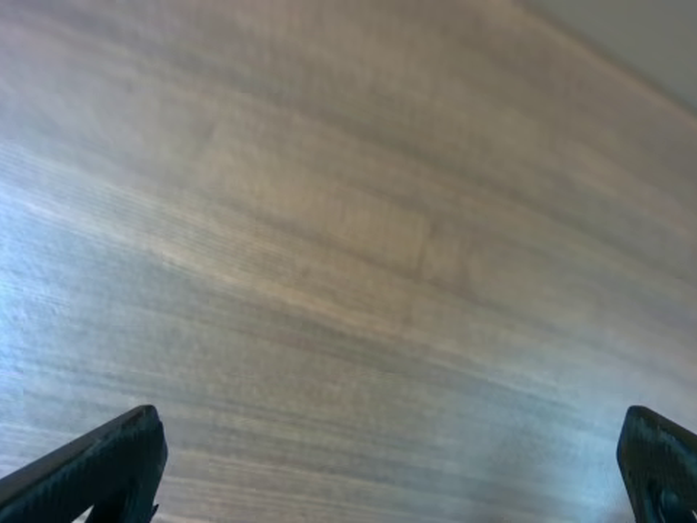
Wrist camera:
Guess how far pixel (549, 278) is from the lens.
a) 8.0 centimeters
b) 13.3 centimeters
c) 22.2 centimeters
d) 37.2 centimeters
d
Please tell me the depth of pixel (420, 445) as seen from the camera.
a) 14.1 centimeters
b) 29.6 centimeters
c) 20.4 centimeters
b
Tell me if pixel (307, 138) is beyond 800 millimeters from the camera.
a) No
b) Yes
a
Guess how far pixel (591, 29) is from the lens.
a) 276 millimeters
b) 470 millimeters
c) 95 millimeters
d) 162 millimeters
b
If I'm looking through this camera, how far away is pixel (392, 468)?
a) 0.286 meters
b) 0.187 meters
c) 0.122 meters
a
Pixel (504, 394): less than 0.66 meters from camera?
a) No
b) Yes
b
